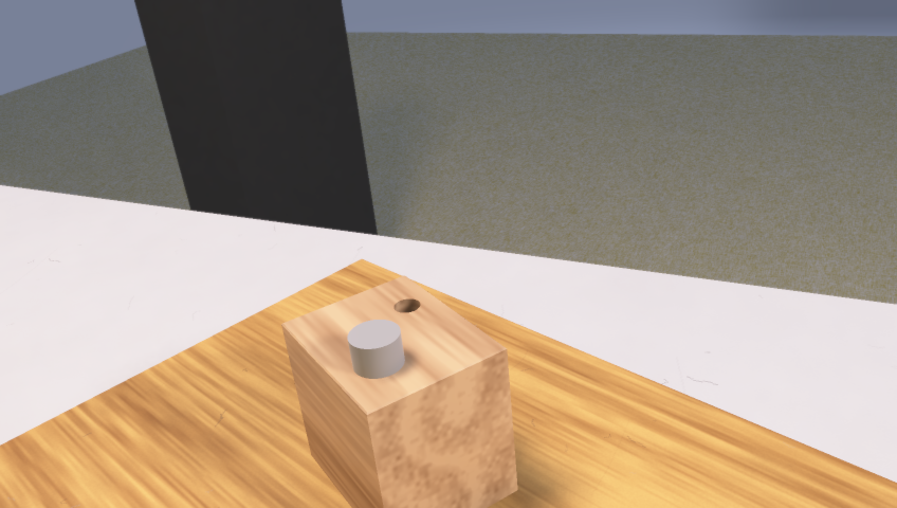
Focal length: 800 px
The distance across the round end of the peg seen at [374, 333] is 0.6 in.
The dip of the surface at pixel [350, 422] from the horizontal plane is 90°.
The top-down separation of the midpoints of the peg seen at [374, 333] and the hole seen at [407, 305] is 1.3 in.
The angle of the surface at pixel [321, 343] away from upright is 90°.
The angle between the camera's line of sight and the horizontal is 27°.
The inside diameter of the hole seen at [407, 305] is 0.4 in.
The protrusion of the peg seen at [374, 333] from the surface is 0.4 in.
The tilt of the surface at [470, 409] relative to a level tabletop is 90°.
